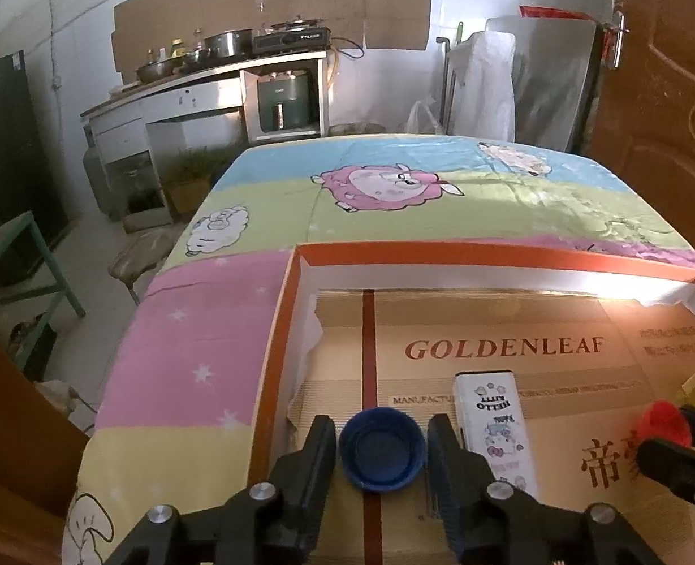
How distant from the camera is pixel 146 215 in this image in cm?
162.9

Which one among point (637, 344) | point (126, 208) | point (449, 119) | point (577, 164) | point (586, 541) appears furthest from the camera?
point (126, 208)

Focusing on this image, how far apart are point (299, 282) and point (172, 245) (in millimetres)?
997

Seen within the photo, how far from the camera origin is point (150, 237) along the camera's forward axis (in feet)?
3.422

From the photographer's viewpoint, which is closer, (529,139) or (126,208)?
(529,139)

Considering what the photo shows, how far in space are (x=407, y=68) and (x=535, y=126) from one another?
0.791 metres

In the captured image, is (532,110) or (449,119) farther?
(449,119)

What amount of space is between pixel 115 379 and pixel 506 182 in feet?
1.186

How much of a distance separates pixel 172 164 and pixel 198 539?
185.0 cm

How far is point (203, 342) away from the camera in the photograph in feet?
0.566

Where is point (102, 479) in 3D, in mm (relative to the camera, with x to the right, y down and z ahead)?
(-117, 83, 111)

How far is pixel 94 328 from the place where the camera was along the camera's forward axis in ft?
3.688

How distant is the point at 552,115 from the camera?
42.72 inches

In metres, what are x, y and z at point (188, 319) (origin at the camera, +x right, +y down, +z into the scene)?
(-0.093, 0.019, 0.187)

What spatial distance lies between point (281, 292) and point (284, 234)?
0.111 meters

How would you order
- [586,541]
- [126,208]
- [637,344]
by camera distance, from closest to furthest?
[586,541] → [637,344] → [126,208]

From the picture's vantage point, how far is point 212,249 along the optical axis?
9.59 inches

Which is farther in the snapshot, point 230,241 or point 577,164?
point 577,164

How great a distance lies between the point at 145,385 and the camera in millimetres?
152

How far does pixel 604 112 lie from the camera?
27.70 inches

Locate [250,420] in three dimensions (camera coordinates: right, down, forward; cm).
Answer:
(-4.3, 5.8, 13.7)

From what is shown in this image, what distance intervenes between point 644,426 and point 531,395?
0.190ft

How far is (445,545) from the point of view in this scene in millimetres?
89
